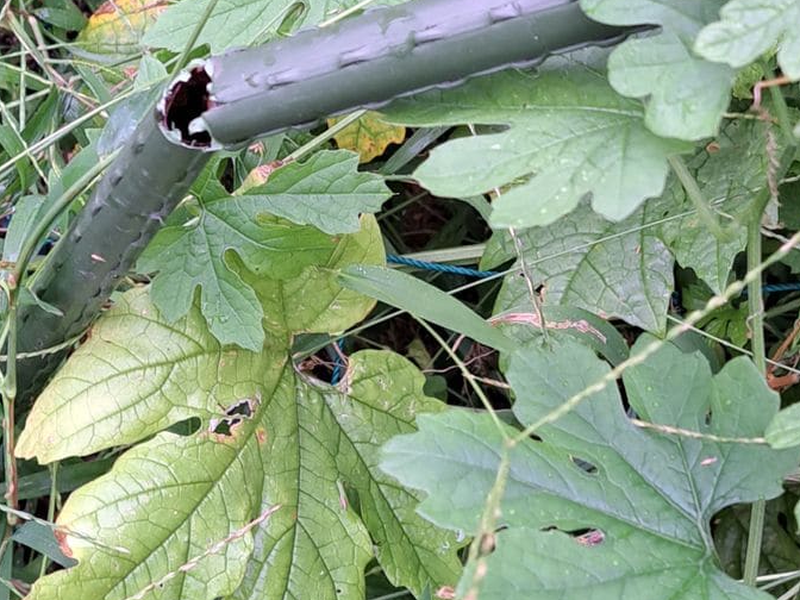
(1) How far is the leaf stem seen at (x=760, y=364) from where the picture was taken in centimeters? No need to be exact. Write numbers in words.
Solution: Forty-four centimetres
